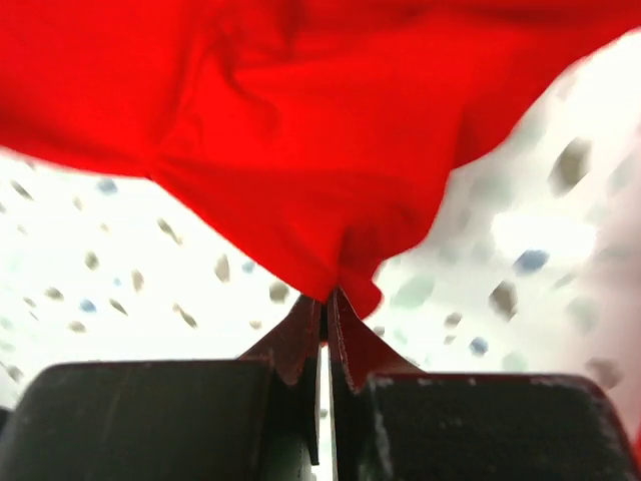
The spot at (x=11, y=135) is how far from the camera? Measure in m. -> 0.244m
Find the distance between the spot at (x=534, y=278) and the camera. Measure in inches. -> 7.6in
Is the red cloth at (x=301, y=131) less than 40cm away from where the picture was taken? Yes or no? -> Yes
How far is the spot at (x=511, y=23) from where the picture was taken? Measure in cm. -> 15.3cm
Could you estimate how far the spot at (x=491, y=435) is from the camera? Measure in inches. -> 1.2in
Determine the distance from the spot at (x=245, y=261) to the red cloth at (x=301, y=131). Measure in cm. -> 8.7cm
